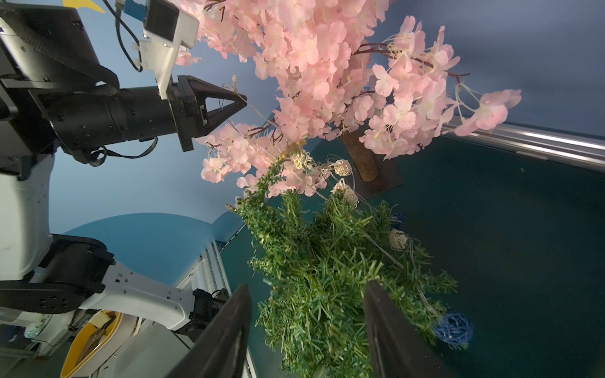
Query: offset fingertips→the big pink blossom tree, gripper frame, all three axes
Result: 0.5 centimeters to the left, 11.5 centimeters up and 24.4 centimeters forward from the fingertips.
